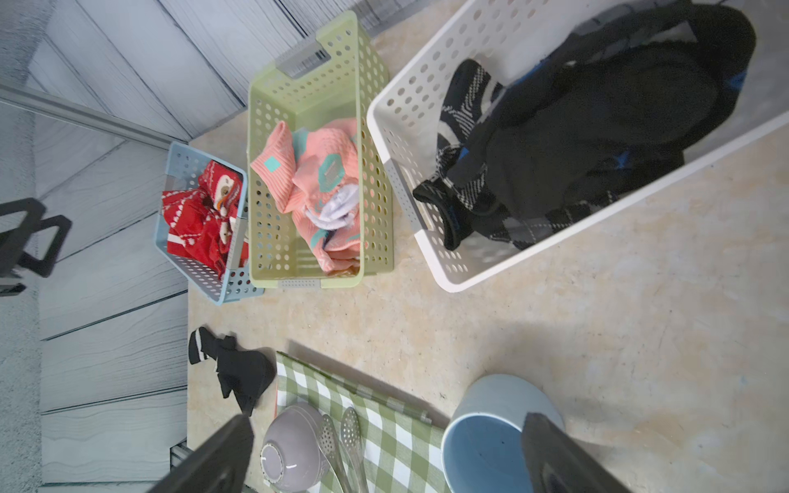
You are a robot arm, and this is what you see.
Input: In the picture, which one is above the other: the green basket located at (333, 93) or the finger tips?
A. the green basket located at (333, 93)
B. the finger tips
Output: A. the green basket located at (333, 93)
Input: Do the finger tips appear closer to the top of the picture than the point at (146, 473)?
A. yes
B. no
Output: A. yes
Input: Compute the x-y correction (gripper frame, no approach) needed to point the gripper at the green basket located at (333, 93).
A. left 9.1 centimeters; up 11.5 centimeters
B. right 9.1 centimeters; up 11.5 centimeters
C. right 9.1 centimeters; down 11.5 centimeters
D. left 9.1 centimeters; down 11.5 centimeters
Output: A. left 9.1 centimeters; up 11.5 centimeters
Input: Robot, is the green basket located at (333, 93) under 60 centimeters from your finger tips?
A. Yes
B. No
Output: A. Yes
